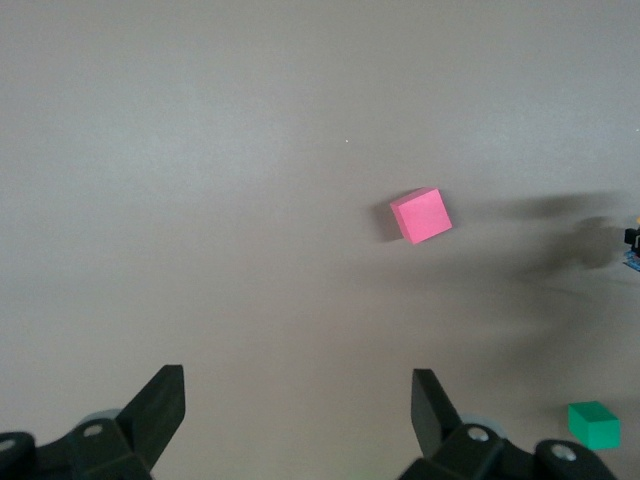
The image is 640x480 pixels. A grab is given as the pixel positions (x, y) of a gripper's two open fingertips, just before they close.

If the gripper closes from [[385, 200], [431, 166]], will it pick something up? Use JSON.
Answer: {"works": false, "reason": "slips"}

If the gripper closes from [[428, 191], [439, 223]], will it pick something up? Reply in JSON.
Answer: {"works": false, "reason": "too_narrow"}

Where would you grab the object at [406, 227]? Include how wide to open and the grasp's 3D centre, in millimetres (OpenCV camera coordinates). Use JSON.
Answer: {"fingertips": [[406, 242], [431, 185]], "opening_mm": 90, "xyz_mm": [139, -44, 565]}

